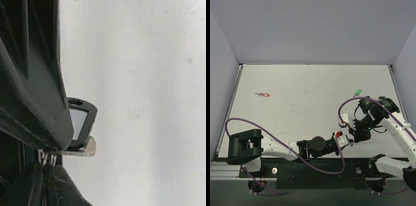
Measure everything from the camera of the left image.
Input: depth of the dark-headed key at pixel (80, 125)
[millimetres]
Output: Seen from the camera, the dark-headed key at pixel (80, 125) lies at a depth of 155 mm.
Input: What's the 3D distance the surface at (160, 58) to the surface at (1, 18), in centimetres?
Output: The vector from the surface at (160, 58) to the surface at (1, 18) has a length of 20.6 cm.
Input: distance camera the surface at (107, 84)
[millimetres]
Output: Measured from the camera, the surface at (107, 84) is 309 mm away.
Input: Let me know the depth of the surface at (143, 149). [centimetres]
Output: From where the picture was taken, the surface at (143, 149) is about 32.2 cm away.
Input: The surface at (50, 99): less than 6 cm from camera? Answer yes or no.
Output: no
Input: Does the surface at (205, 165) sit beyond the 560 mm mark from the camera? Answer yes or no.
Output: no
